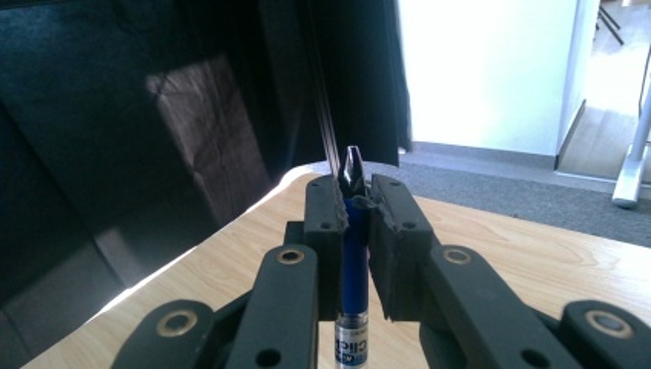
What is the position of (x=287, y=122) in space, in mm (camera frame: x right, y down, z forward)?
(-167, -279, 1512)

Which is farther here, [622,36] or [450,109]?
[622,36]

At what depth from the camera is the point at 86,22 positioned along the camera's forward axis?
2.925ft

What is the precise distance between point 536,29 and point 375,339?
152.1 cm

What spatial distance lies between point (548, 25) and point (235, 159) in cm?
135.3

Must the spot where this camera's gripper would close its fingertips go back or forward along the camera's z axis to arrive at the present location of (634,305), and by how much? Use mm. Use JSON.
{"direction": "forward", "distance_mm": 180}

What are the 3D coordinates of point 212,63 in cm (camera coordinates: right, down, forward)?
(-39.7, -42.5, 117.6)

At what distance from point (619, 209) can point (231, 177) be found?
59.27 inches

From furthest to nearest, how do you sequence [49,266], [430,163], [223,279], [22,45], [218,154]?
1. [430,163]
2. [218,154]
3. [49,266]
4. [22,45]
5. [223,279]

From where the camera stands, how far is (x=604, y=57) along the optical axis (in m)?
2.74

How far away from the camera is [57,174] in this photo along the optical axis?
3.022ft

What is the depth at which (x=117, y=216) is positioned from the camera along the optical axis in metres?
1.05

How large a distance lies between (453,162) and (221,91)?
4.028 feet

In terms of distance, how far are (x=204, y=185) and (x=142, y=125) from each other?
31.0 cm

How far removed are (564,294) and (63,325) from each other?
50.62 inches

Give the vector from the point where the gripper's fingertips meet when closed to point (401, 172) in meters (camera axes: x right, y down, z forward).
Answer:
(0.412, -0.068, 1.726)

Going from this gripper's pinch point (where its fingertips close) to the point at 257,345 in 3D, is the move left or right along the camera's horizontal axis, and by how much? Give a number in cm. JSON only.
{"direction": "left", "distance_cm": 1.9}

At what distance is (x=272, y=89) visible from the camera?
1.41 meters

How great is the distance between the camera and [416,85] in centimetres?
178.0

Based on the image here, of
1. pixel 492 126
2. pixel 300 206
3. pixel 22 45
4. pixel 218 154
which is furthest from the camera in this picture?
pixel 492 126

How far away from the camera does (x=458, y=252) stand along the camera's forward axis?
2.83 inches

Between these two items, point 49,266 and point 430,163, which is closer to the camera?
point 49,266

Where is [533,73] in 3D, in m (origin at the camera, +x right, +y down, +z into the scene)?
(0.896, -0.477, 1.423)

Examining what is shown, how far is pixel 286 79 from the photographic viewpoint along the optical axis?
4.756 ft

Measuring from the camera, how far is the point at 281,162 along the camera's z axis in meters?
1.54

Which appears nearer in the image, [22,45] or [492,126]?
[22,45]

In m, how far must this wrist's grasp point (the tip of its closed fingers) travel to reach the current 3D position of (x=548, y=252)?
0.35
